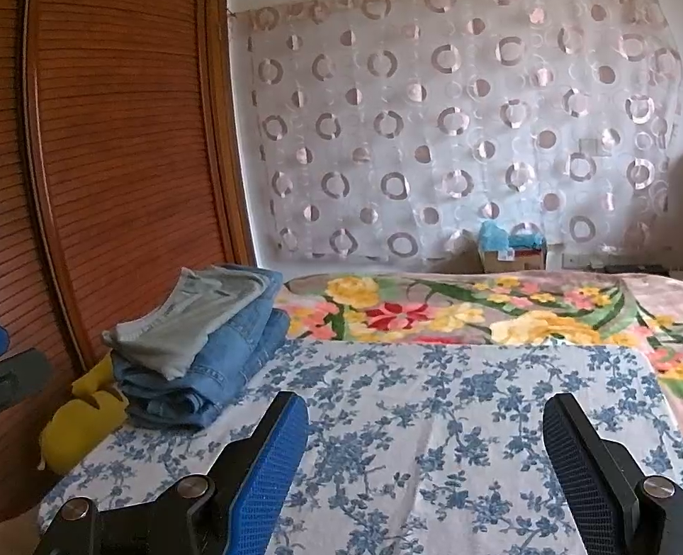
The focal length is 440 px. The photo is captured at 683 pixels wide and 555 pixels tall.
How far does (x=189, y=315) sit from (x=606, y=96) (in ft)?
6.527

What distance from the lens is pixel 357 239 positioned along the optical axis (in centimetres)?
236.8

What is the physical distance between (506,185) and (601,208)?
47.3cm

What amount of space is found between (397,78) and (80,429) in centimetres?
194.9

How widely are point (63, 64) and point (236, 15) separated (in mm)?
1641

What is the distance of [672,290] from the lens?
1174mm

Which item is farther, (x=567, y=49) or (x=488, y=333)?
(x=567, y=49)

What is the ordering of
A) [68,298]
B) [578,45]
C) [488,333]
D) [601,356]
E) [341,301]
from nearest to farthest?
1. [601,356]
2. [68,298]
3. [488,333]
4. [341,301]
5. [578,45]

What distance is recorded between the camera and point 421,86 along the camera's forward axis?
200.4 cm

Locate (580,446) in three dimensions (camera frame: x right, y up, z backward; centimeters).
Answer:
(5.1, -3.7, -8.4)

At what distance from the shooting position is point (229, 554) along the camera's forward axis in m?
0.069

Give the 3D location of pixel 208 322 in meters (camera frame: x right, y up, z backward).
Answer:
(-0.173, -0.055, -0.567)

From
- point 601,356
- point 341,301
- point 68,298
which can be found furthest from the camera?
point 341,301

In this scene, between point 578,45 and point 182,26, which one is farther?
point 578,45

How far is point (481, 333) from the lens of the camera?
111.2 centimetres

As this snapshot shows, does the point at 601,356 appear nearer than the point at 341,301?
Yes

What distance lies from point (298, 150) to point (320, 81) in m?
0.385

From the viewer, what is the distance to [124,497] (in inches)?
15.05

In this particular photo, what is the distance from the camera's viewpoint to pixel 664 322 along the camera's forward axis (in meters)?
1.010

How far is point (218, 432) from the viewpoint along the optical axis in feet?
1.563

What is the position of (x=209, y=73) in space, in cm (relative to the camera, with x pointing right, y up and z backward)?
(-45.9, 67.2, -135.9)

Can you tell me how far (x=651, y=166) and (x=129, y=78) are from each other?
82.94 inches

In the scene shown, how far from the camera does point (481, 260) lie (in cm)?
199.8
